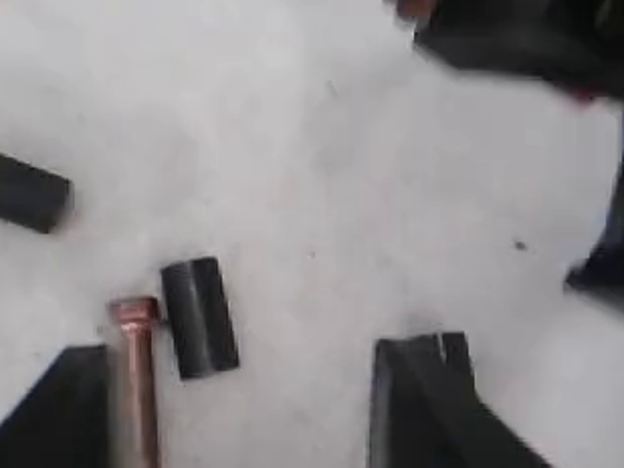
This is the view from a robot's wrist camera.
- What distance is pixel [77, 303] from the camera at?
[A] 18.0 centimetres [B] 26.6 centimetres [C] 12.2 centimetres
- B
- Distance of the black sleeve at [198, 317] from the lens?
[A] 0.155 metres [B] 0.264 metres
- B
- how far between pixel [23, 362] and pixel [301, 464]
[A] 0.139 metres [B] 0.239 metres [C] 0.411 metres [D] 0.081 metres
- D
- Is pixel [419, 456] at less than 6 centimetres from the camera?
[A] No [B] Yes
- A
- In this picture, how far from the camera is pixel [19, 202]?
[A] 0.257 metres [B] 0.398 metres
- A
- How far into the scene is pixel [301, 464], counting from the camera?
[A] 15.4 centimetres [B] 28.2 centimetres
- B
